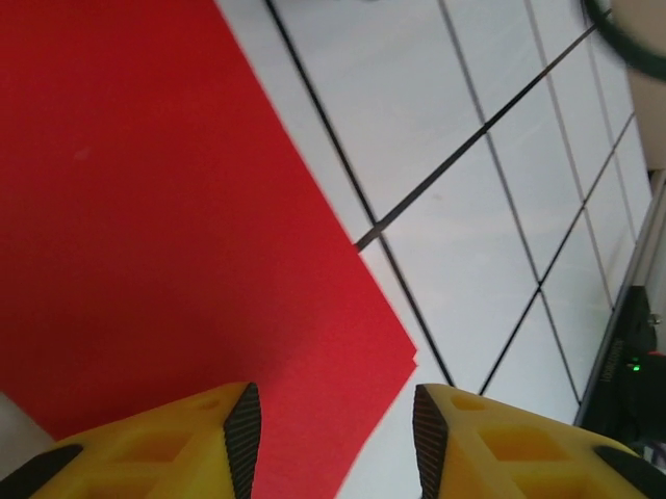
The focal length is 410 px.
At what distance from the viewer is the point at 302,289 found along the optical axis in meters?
0.13

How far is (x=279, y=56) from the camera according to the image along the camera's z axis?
12.7 cm

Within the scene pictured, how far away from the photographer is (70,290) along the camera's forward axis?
0.289 ft

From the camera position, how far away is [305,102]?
0.436 feet

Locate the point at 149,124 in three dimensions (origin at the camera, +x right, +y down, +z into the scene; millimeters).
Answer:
(-45, -31, 101)

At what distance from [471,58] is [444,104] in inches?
1.55

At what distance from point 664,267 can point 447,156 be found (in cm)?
40.8

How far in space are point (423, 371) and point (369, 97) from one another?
109 mm

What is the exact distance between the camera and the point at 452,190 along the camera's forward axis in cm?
18.6

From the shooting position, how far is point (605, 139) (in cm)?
34.1

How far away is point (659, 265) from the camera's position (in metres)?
0.43

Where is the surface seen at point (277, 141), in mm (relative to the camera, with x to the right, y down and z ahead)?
(-16, -33, 125)

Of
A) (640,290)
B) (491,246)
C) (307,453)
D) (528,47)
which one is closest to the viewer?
(307,453)

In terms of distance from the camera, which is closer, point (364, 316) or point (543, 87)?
point (364, 316)

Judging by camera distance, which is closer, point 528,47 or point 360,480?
point 360,480

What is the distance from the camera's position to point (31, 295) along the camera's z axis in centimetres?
8.4

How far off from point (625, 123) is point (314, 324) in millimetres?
407
